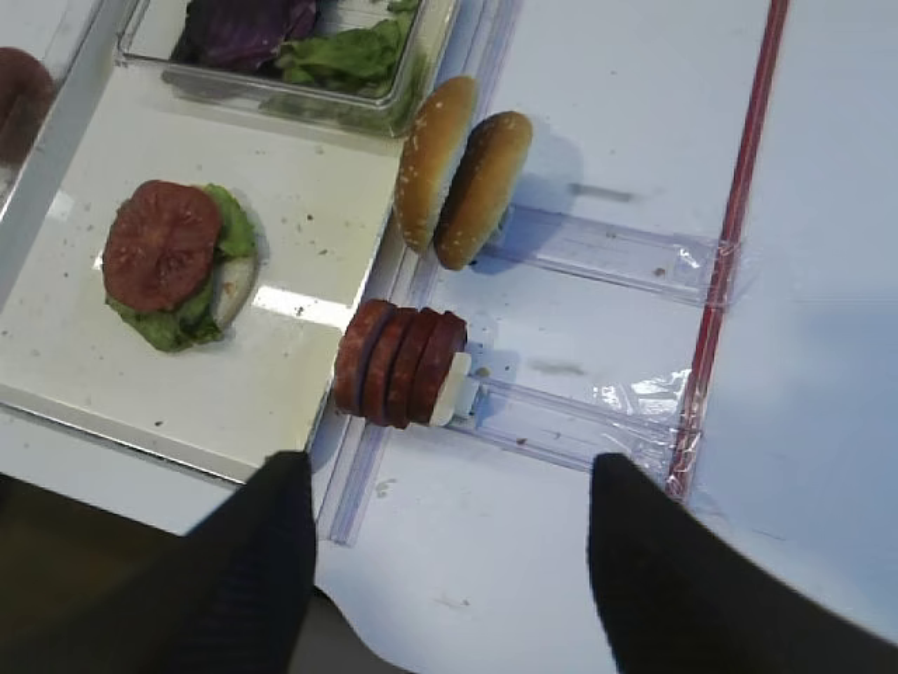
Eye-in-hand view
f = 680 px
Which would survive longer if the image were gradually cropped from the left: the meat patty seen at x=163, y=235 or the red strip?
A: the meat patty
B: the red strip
B
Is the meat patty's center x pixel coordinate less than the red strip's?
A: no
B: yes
B
